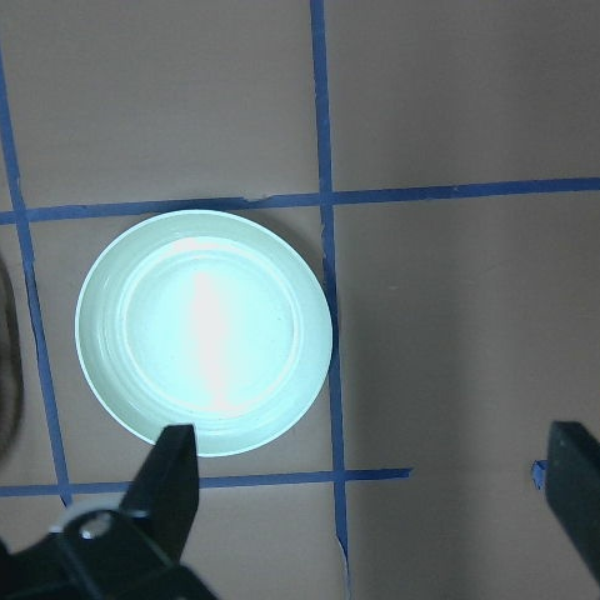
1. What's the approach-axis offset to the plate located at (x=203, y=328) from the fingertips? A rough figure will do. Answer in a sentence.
That'd be 30 centimetres.
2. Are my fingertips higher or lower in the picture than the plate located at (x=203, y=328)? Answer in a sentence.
The fingertips are lower in the picture.
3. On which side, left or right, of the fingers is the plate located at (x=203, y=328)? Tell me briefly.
My answer: left.
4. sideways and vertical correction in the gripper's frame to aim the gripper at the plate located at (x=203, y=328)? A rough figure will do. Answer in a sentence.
Move the gripper 12 centimetres to the left and 5 centimetres down.
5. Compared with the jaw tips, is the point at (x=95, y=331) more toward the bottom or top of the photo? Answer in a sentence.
The point at (x=95, y=331) is closer to the top edge than the jaw tips.
